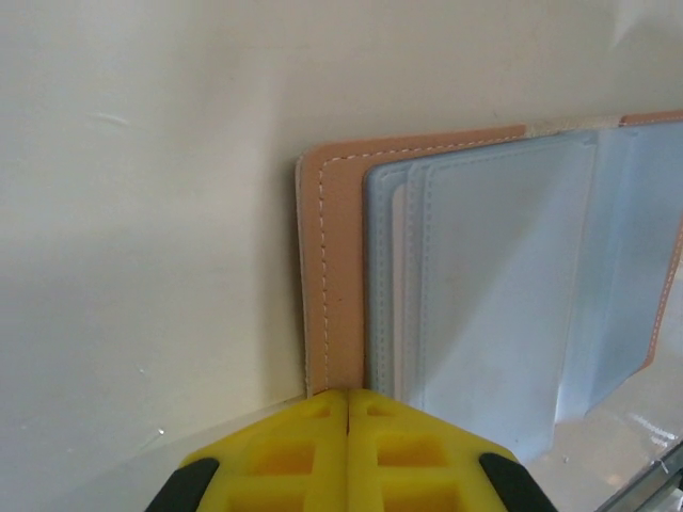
How far away does the point at [344, 112] sit from the point where this was shot in metres?

about 0.076 m

How far away from the viewer does the point at [378, 362] sit in metres?

about 0.088 m

Checking: how far is the point at [492, 82] from my camera right now in metres?

about 0.093 m

Along the viewing direction, how far away is the point at [343, 297] in metres?

about 0.082 m

what's the real distance the point at [655, 99] to the point at [340, 158]
In metres, please.

about 0.120 m

Estimate the true distance between the point at [344, 112] and the point at [492, 82]. In metres, please.

about 0.039 m

For this image, determine the depth of the point at [220, 445]. In metres, please.

about 0.068 m

Range to the point at [655, 99] in metres?

about 0.132 m

